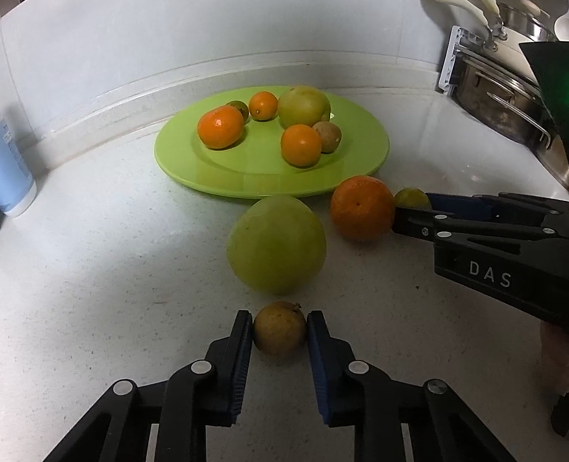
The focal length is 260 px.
**ok so the surface at column 495, row 275 and the surface at column 213, row 94, which one is further away from the camera in this shot**
surface at column 213, row 94

**ok so the surface at column 291, row 75 and the surface at column 289, row 403, which one is further away from the camera in this shot**
surface at column 291, row 75

**ok so the surface at column 219, row 407 and the surface at column 99, row 230, which one is further away from the camera in this shot**
surface at column 99, row 230

